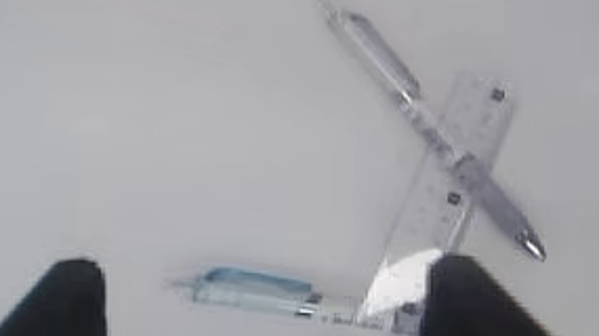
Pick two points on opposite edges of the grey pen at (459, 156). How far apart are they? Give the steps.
True span ≈ 14.2 cm
Opposite edges: (331, 2), (544, 259)
Span in the image = √((544 − 331)² + (259 − 2)²) = 334 px
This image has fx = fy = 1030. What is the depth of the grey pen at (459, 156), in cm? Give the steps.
Depth = focal length × true span ÷ span in the image = 1030 × 14.2 ÷ 334 = 43.8 cm
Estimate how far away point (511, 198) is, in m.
0.446
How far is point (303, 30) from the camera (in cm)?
45.4
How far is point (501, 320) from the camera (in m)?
0.100
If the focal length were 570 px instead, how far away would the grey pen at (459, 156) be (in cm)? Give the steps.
Depth = focal length × true span ÷ span in the image = 570 × 14.2 ÷ 334 = 24.2 cm
